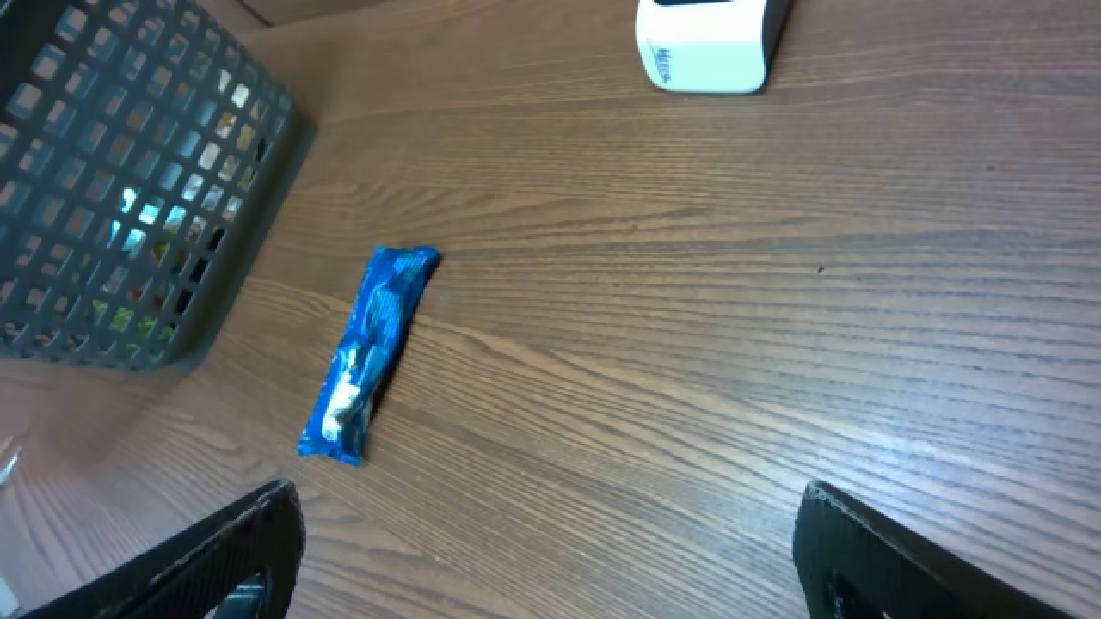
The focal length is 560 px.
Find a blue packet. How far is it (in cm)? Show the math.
Location: (399, 269)
Endpoints: (327, 456), (408, 249)
Size in pixels = sqrt((408 - 327)^2 + (456 - 249)^2) = 222 px
Physical size: about 18.2 cm
Distance = focal length * physical size / size in pixels = 560 * 18.2 / 222 = 45.9 cm
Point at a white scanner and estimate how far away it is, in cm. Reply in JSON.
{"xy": [709, 40], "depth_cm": 36.3}
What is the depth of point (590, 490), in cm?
35.0
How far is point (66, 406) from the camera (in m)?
0.740
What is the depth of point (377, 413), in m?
0.461
